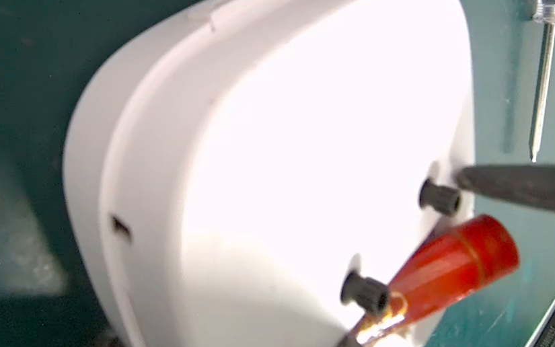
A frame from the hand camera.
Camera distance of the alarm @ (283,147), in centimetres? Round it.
Maybe 7 centimetres.
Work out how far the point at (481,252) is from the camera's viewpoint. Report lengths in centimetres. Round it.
It's 13 centimetres away.
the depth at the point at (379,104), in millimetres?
Its depth is about 92 millimetres.
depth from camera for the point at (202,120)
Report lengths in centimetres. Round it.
It's about 6 centimetres away.
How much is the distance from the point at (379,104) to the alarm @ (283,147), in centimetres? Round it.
Roughly 3 centimetres in a straight line.
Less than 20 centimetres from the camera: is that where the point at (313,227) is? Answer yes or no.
yes
